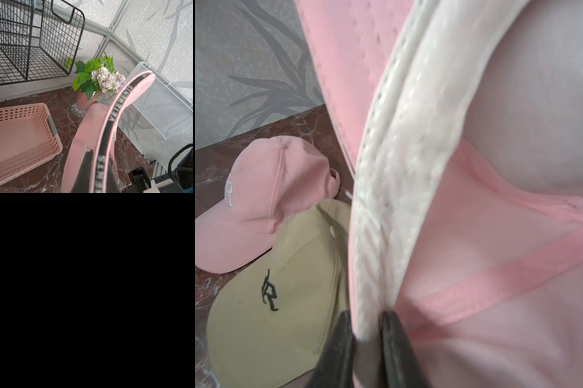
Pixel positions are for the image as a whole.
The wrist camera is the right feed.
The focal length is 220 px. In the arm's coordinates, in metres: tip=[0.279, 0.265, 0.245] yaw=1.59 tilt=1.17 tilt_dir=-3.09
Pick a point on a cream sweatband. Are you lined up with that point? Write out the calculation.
Cream sweatband: pixel (399, 168)
Spot straight below the gripper: (368, 319)
Gap right in the image ~ 0.013 m
Gap up in the image ~ 0.027 m
Image right, in the arm's axes = (cos(yaw), sin(yaw)) = (cos(1.59), sin(1.59)) = (-0.019, 1.000)
Image up, in the arm's axes = (-sin(yaw), cos(yaw)) = (-1.000, -0.019)
Move = gap right * image right + gap up * image up = 0.013 * (-0.019, 1.000) + 0.027 * (-1.000, -0.019) = (-0.027, 0.012) m
Target = tip + move = (0.279, 0.265) + (-0.027, 0.012) = (0.252, 0.277) m
Length of the move = sqrt((-0.027)**2 + 0.012**2) = 0.030 m
Lined up (within 0.02 m)? 0.030 >= 0.02, so no
